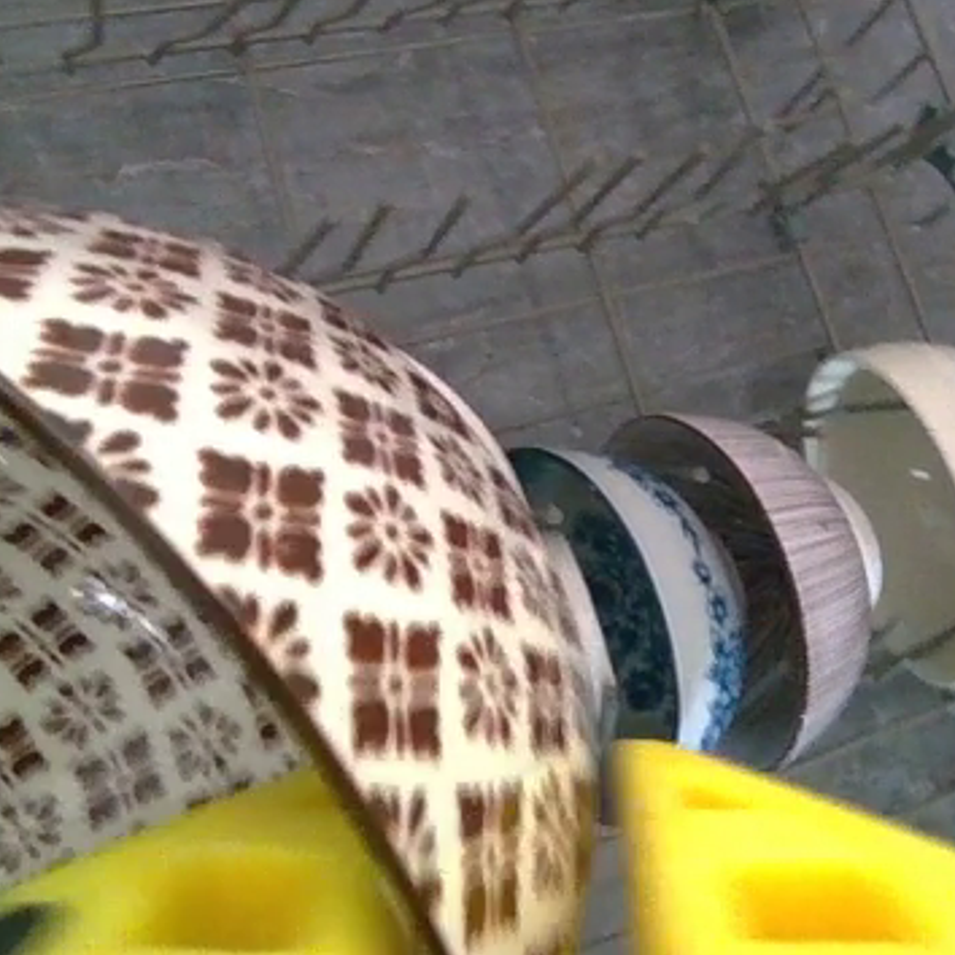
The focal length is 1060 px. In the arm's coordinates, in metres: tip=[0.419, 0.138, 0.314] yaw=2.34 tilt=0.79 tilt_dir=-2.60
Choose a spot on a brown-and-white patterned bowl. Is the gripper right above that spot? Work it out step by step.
Brown-and-white patterned bowl: at (206, 546)
Going straight down, the gripper lands at: (530, 792)
Offset right in the image ~ -0.026 m
Offset up in the image ~ 0.014 m
Image right, in the arm's axes = (cos(yaw), sin(yaw)) = (cos(2.34), sin(2.34)) = (-0.696, 0.718)
Image up, in the arm's axes = (-sin(yaw), cos(yaw)) = (-0.718, -0.696)
Move = offset right * image right + offset up * image up = -0.026 * (-0.696, 0.718) + 0.014 * (-0.718, -0.696) = (0.008, -0.028) m
Goal = tip + move = (0.419, 0.138) + (0.008, -0.028) = (0.427, 0.110) m
Length of the move = sqrt(0.008**2 + (-0.028)**2) = 0.029 m
Lined up (within 0.02 m)? 0.029 >= 0.02, so no
